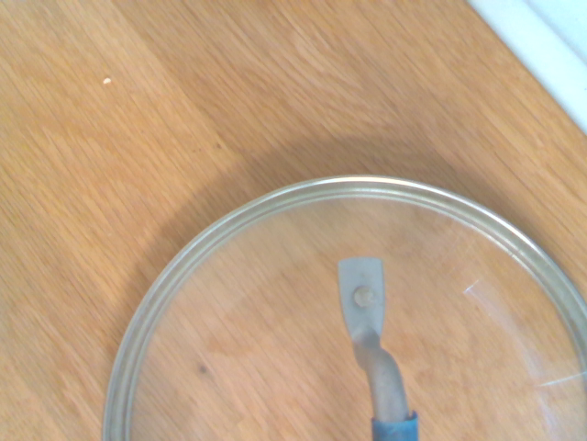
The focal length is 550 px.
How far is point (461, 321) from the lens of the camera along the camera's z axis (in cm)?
19.2

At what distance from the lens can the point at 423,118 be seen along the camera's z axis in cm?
20.3

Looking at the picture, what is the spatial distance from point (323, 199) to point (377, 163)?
0.024m

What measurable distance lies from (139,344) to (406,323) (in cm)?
9.1

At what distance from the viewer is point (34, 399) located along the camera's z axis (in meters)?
0.190

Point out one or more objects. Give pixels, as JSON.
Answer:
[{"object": "handle bracket", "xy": [362, 293]}]

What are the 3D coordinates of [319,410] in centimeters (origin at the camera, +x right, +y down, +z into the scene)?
(0.8, 6.6, 18.9)

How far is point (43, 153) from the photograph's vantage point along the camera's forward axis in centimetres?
20.1

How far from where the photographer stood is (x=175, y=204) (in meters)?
0.199

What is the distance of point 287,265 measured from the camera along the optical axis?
19.5 centimetres

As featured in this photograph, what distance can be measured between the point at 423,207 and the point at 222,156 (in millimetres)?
74

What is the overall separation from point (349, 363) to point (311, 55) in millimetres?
111

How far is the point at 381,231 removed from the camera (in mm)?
196

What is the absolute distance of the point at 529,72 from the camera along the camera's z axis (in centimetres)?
20.5

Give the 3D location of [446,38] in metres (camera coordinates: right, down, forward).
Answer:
(0.056, -0.065, 0.207)
